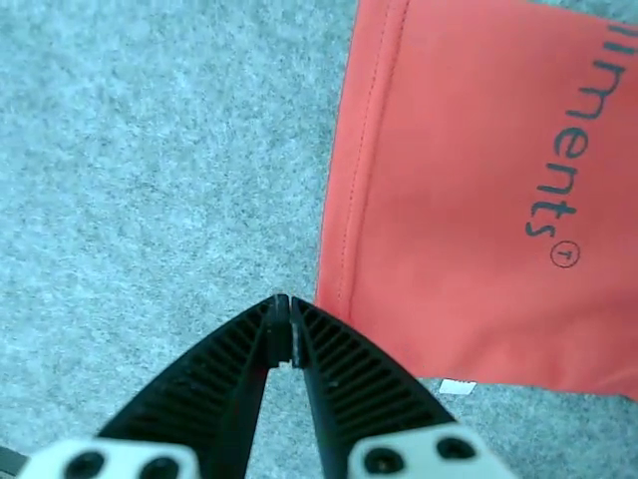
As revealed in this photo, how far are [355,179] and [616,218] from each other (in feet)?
0.33

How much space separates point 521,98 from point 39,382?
251 millimetres

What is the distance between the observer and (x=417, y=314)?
191 millimetres

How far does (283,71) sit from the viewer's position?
17.2 cm

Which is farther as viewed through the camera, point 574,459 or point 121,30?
point 574,459

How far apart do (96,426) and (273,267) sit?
0.13 metres

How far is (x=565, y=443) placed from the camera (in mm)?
226

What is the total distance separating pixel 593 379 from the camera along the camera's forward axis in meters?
0.20

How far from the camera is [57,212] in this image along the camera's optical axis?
0.19 metres

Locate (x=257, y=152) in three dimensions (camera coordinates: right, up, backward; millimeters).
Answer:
(-20, 33, -182)

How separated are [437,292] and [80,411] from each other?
187 mm

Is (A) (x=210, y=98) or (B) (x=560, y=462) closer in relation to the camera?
(A) (x=210, y=98)

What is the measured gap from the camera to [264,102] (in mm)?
176

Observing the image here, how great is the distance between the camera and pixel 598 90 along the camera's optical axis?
16.2 centimetres

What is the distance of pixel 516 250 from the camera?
0.18 m

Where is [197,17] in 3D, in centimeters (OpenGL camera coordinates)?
(-4.0, 7.9, -16.7)

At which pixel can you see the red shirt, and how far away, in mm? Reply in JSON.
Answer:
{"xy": [469, 200], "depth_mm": 175}
